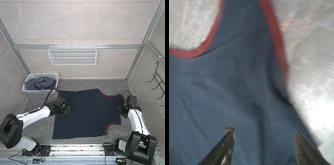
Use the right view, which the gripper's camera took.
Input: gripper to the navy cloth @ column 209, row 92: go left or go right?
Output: left
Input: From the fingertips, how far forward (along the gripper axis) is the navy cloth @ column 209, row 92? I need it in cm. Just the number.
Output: 13.7
